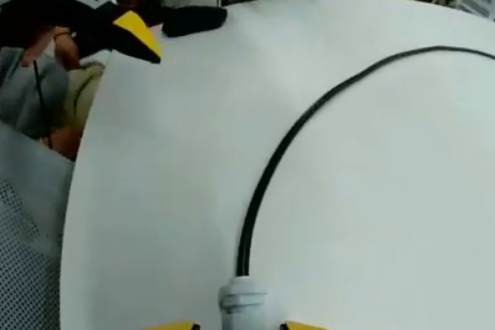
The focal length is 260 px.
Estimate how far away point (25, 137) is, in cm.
19.8
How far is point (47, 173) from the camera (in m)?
0.211
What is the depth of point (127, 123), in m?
0.233
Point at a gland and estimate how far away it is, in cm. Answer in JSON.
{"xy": [241, 311], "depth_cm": 12.3}
